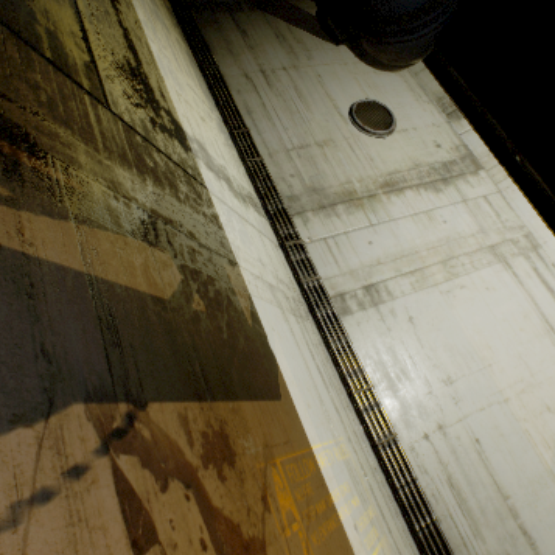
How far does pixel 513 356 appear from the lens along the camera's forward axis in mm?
6648

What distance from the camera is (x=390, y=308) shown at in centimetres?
655

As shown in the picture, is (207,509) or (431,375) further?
(431,375)

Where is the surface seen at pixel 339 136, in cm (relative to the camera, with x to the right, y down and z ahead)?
(100, -232, 775)

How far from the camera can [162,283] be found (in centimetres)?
282

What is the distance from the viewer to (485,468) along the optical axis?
5.92m

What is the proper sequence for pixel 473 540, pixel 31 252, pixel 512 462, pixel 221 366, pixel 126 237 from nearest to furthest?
1. pixel 31 252
2. pixel 126 237
3. pixel 221 366
4. pixel 473 540
5. pixel 512 462

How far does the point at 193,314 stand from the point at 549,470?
16.9 ft

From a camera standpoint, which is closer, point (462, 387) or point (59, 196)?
point (59, 196)

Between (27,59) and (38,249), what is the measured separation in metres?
1.28

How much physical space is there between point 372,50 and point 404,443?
4.47m

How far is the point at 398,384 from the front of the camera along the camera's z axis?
6.12m

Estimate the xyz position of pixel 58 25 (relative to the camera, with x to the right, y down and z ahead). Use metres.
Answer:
(-1.48, -1.70, 3.15)

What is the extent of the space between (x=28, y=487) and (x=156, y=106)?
363 centimetres

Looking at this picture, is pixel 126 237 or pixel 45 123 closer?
pixel 45 123

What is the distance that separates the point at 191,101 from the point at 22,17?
331 cm

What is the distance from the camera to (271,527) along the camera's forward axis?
106 inches

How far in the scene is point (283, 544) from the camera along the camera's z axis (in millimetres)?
2727

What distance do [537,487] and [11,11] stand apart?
671 cm

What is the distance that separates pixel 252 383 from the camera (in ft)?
11.1

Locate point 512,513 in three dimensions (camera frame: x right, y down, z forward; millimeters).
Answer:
(2540, 2485, 5769)

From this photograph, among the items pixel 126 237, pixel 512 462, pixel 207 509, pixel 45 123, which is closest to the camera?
pixel 207 509

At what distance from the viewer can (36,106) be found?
2416 millimetres
